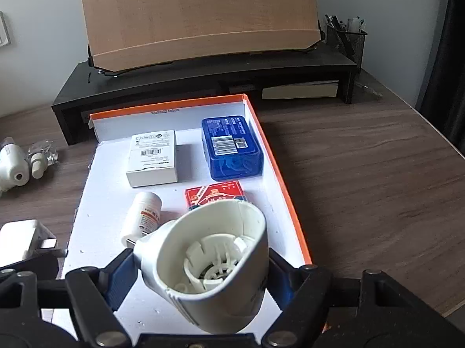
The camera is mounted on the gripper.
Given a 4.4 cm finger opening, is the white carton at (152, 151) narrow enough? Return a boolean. false
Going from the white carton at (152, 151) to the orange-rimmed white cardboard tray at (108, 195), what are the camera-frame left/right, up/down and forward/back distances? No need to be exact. left 5 cm / down 5 cm / back 1 cm
